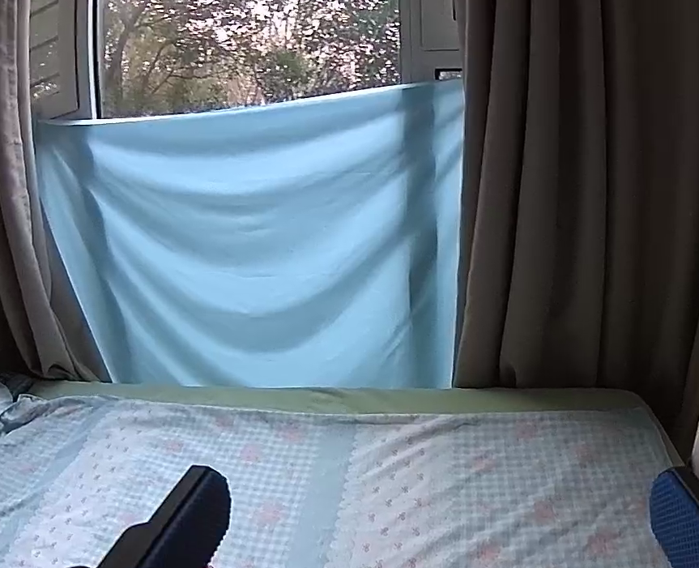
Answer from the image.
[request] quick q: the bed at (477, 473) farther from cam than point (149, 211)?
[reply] no
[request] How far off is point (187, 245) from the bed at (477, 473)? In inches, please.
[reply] They're about 36.0 in apart.
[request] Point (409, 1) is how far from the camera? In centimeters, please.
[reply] 98.4 cm or so.
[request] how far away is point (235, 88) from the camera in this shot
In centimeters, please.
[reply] It's 115.1 cm away.
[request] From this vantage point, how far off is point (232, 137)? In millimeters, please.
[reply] I'd say 1156 mm.
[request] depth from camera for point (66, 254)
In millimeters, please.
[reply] Somewhere near 1296 mm.
